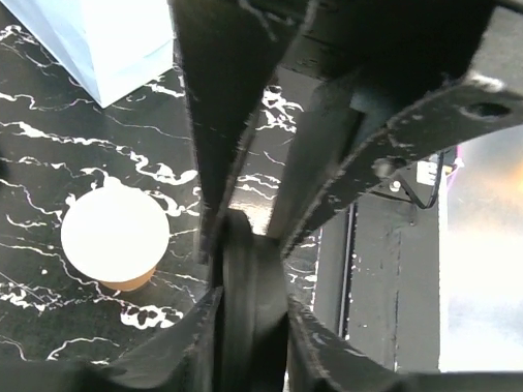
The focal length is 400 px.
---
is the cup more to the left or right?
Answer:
left
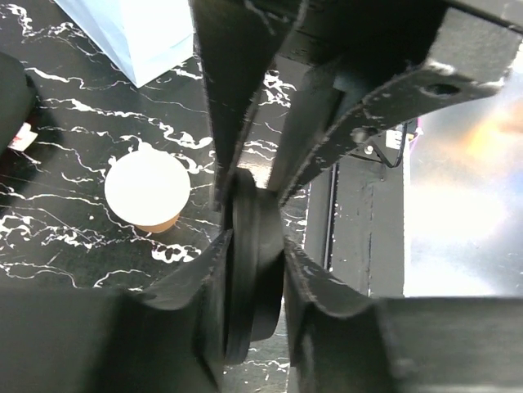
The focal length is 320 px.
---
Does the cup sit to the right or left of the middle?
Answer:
left
